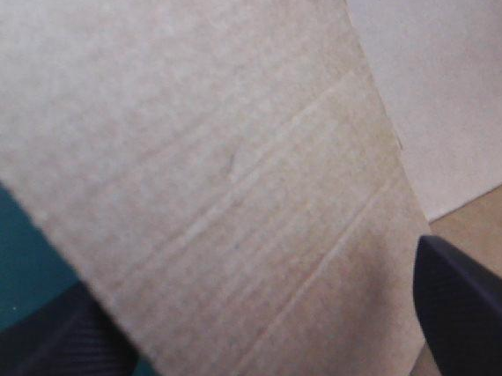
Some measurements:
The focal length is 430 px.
What left-right and up-down translation of the end effector aligns it with the board at (230, 171), leaving depth alone in cm? Digits only. Use signs: + is left and down. +1.2, -3.5
